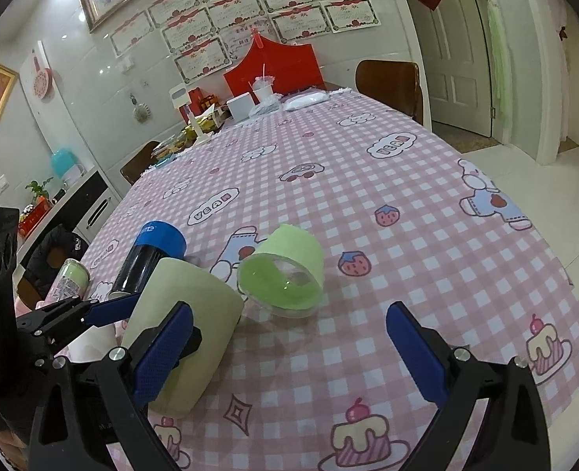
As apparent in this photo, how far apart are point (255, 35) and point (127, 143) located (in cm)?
100.6

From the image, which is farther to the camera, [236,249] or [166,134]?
[166,134]

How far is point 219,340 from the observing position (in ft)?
0.50

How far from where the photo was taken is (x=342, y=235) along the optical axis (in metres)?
0.23

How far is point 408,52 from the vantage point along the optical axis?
3.153 feet

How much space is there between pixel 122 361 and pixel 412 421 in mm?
153

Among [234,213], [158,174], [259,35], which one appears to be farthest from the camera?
[259,35]

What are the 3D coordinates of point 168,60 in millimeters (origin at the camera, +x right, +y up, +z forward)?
(-645, 934, 919)

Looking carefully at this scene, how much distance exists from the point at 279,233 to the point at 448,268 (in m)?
0.14

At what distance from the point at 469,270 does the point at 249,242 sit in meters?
0.23

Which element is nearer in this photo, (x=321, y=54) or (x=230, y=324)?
(x=230, y=324)

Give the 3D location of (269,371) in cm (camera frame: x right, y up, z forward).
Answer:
(-1.5, -10.0, 15.7)

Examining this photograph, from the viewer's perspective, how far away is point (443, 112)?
1736mm

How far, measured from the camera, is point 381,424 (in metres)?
0.11

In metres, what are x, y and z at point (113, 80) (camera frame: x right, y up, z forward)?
(-1.021, 0.901, 0.906)

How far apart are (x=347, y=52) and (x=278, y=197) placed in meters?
1.17

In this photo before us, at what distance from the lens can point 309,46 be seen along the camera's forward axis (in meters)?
0.82

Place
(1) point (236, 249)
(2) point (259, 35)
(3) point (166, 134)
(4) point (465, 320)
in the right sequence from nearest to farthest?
(4) point (465, 320)
(1) point (236, 249)
(2) point (259, 35)
(3) point (166, 134)

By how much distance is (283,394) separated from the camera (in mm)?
142

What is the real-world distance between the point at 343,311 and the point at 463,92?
2.30 m

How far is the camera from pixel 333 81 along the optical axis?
109.5 centimetres

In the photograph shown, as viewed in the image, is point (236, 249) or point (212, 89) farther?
point (212, 89)

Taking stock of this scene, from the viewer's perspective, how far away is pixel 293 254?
0.16m
